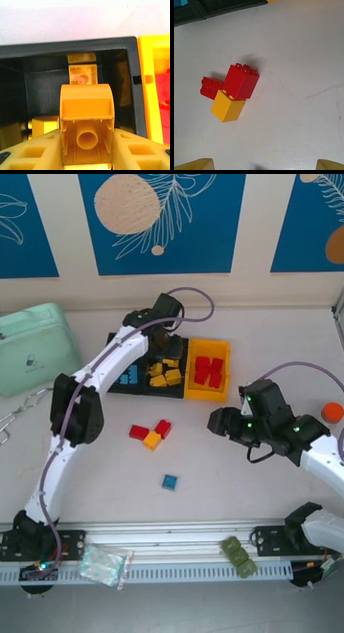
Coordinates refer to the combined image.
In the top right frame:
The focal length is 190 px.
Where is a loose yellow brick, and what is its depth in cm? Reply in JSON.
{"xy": [228, 106], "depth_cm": 27.0}
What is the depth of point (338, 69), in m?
0.209
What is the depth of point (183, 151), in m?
0.402
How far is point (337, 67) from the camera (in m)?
0.210
